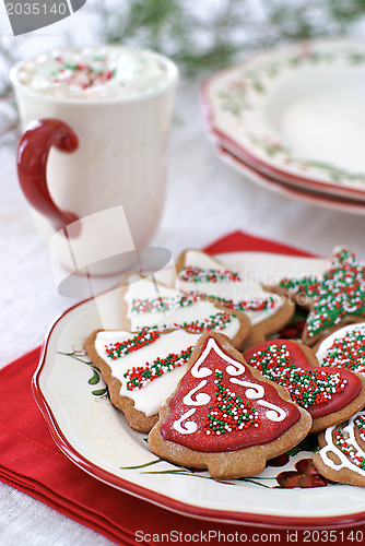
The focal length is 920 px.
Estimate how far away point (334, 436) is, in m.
0.406
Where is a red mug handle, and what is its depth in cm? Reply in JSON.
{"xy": [38, 165], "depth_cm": 48.5}
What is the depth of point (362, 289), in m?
0.485
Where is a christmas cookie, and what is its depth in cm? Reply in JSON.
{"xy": [226, 415], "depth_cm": 40.3}
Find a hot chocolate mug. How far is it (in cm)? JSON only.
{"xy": [94, 138], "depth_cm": 49.7}
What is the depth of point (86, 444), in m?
0.394
